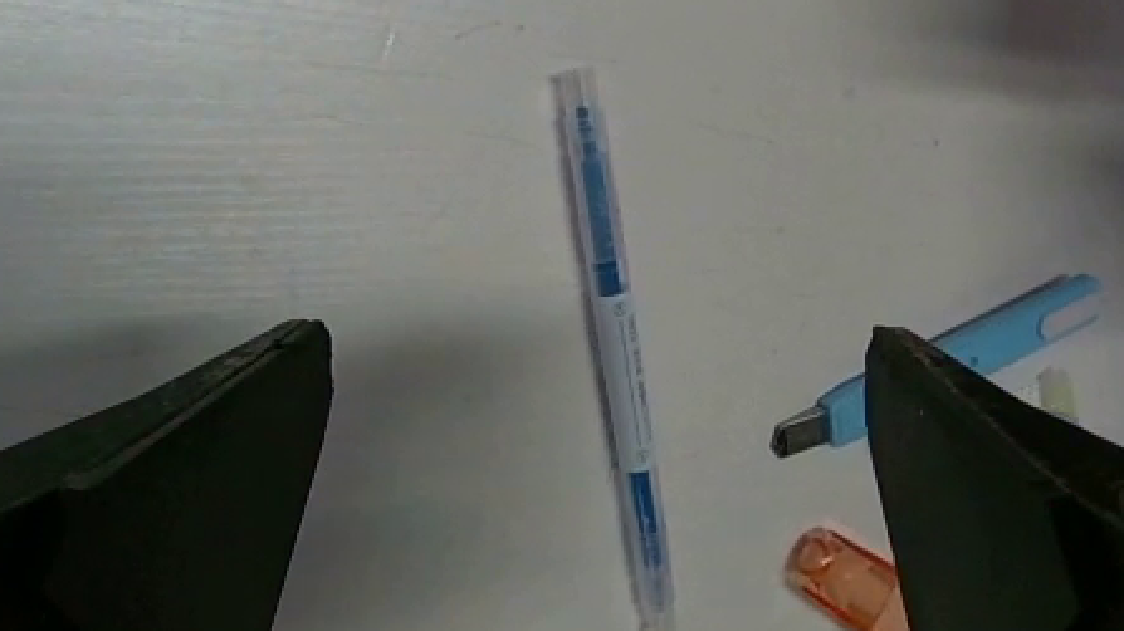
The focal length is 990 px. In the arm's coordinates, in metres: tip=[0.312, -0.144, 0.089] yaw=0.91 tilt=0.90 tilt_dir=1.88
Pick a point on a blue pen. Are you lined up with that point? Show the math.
Blue pen: at (577, 86)
Spot straight below the gripper: (394, 261)
Gap right in the image ≈ 0.045 m
Gap up in the image ≈ 0.036 m
Image right, in the arm's axes = (cos(yaw), sin(yaw)) = (cos(0.91), sin(0.91)) = (0.614, 0.790)
Image up, in the arm's axes = (-sin(yaw), cos(yaw)) = (-0.790, 0.614)
Move = gap right · image right + gap up · image up = 0.045 · (0.614, 0.790) + 0.036 · (-0.790, 0.614) = (-0.001, 0.058) m
Target = tip + move = (0.312, -0.144) + (-0.001, 0.058) = (0.311, -0.086) m
Length of the move = √((-0.001)² + 0.058²) = 0.058 m
Lined up (within 0.02 m)? 0.058 ≥ 0.02, so no
